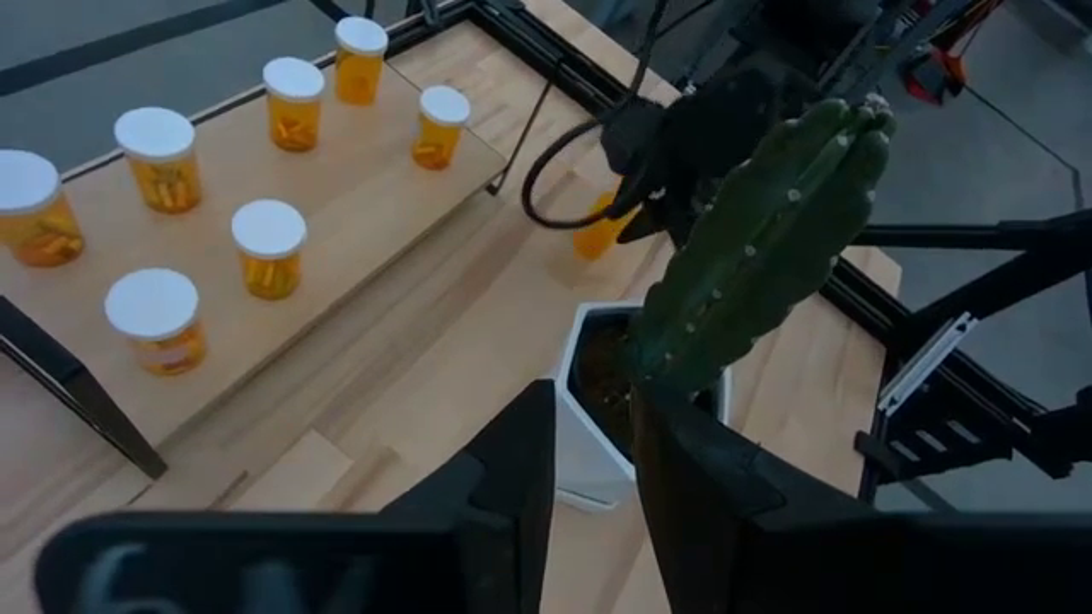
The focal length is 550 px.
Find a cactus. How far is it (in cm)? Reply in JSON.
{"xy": [782, 220], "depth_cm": 24.3}
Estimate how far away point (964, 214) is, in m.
2.757
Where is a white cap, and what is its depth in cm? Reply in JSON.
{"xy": [154, 295], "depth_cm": 31.7}
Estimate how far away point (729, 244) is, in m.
0.273
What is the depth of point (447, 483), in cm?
6.5
